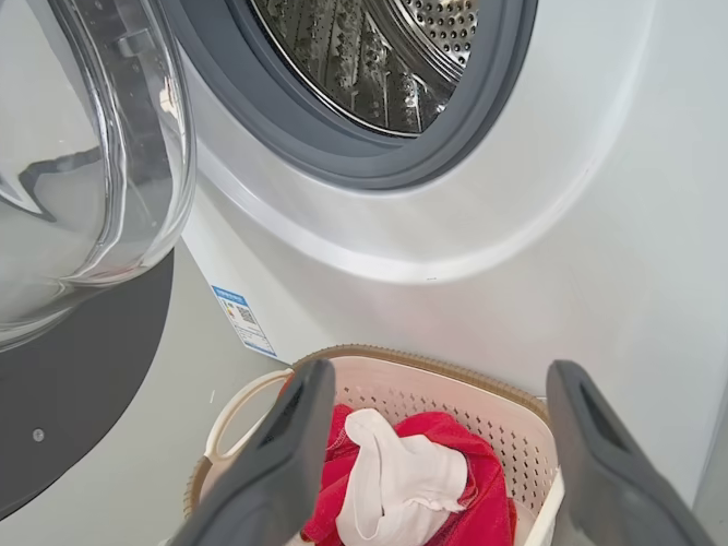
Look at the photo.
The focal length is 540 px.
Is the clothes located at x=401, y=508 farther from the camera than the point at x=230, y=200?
No.
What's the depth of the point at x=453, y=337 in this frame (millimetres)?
About 479 millimetres.
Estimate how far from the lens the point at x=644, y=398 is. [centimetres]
About 37.9 centimetres.
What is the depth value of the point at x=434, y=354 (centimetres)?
About 51.2 centimetres.
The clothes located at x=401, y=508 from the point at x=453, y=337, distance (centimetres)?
About 15.5 centimetres.
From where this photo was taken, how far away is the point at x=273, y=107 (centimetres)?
About 51.6 centimetres.
